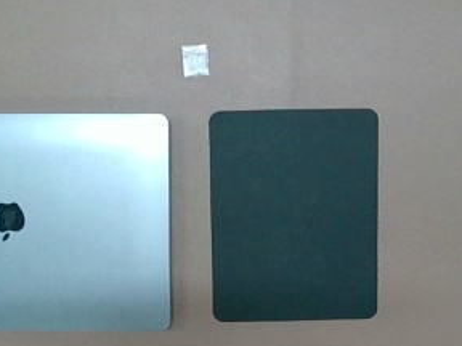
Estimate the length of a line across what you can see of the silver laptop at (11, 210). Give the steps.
Real size ~ 20.7 cm
Endpoints: (11, 116), (11, 329)
Apparent size = 329 - 116 = 213 px
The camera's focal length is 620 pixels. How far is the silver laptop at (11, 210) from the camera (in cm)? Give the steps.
Depth = focal length * real size / apparent size = 620 * 20.7 / 213 = 60.3 cm
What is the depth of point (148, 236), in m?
0.60
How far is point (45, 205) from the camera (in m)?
0.59
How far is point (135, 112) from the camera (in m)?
0.60
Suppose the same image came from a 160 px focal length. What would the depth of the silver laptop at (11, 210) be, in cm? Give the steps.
Depth = focal length * real size / apparent size = 160 * 20.7 / 213 = 15.5 cm
